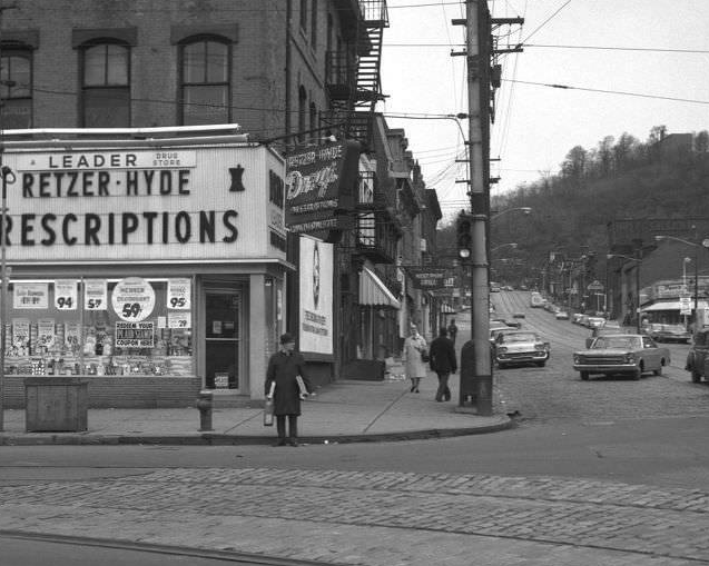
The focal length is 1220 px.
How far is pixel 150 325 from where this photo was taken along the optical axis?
26.0 m

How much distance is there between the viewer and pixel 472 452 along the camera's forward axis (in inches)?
694

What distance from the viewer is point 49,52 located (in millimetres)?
26833

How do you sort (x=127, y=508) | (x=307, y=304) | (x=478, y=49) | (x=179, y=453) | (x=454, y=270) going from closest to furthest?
(x=127, y=508) < (x=179, y=453) < (x=478, y=49) < (x=307, y=304) < (x=454, y=270)

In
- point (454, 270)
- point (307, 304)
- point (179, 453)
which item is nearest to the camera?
point (179, 453)

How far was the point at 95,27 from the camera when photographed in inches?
1052

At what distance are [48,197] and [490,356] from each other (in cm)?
1005

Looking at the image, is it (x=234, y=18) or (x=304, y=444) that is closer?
(x=304, y=444)

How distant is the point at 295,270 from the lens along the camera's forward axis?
96.7 ft

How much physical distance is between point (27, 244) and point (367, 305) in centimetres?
1910

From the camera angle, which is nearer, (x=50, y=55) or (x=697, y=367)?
(x=50, y=55)

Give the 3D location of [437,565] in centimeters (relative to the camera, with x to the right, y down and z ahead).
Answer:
(63, 214, 926)

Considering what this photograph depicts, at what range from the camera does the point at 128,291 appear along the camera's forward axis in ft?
85.3

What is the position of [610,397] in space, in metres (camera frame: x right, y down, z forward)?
(6.41, 2.88, 30.93)

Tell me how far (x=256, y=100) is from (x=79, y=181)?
4224mm

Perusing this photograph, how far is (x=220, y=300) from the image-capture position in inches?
1038

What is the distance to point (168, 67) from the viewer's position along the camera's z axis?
87.9 ft

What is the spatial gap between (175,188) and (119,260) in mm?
1946

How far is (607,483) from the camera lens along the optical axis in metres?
13.7

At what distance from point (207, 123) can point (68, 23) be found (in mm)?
3746

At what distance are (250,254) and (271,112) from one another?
3.49 meters

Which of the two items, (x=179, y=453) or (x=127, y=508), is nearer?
(x=127, y=508)

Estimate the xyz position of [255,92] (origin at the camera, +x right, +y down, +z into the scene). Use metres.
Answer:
(-2.17, -4.15, 26.78)
